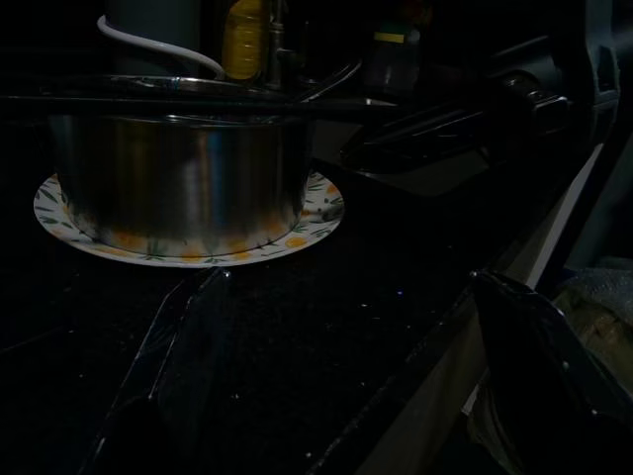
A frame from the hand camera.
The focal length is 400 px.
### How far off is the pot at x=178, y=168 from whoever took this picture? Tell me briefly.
It's about 0.180 m away.

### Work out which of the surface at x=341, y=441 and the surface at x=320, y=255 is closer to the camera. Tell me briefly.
The surface at x=341, y=441, by the look of it.

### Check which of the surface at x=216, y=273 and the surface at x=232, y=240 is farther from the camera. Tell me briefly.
The surface at x=232, y=240 sits farther back.

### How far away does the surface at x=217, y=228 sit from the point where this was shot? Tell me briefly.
Approximately 0.200 m.

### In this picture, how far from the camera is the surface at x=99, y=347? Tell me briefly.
That's 0.147 m.

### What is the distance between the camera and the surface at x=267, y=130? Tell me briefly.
Close to 0.184 m.

